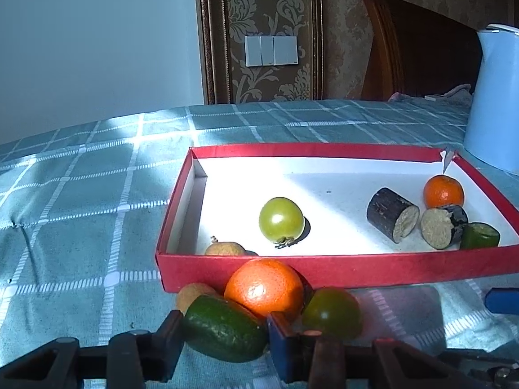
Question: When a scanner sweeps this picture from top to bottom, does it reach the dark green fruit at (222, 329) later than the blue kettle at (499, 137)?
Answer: yes

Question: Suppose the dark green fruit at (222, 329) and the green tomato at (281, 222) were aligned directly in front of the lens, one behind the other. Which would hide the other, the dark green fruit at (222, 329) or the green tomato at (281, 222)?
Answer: the dark green fruit

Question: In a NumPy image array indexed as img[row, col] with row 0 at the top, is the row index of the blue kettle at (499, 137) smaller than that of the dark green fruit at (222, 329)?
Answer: yes

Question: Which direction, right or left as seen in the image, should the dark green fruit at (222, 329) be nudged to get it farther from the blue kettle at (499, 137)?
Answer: left

